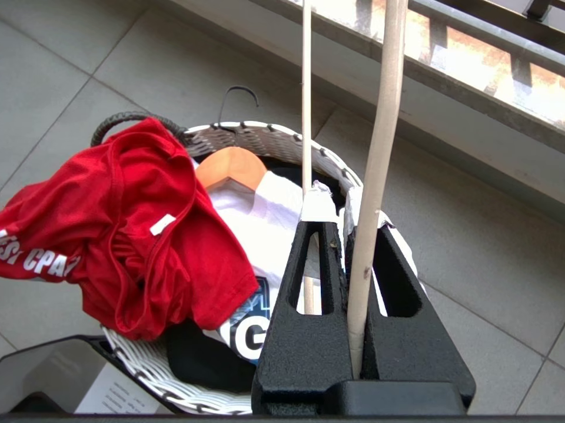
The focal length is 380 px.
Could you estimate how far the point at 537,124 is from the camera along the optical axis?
482 mm

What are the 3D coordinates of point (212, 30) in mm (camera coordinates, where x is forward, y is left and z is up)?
(915, 165, 428)

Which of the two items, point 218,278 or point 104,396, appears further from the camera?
point 104,396

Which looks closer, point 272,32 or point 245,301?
point 245,301

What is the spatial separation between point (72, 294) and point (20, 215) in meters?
0.50

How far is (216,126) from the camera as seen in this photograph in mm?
510

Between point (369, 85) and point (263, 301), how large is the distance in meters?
0.46

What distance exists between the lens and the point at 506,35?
50.9cm

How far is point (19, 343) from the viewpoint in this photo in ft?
2.83

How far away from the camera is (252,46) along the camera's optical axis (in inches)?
33.65

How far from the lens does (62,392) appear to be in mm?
551

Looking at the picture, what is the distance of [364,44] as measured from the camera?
0.57 meters

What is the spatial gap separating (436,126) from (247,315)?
475 mm

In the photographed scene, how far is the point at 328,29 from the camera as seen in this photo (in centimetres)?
60.3

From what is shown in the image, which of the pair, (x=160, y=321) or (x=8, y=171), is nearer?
(x=160, y=321)

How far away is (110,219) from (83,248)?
0.150 ft

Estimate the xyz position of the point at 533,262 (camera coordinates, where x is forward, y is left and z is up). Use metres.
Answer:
(0.681, -0.467, -0.095)

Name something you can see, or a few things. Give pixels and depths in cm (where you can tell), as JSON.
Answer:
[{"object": "black garment", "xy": [199, 359], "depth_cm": 46.0}, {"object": "hanger", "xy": [375, 164]}]
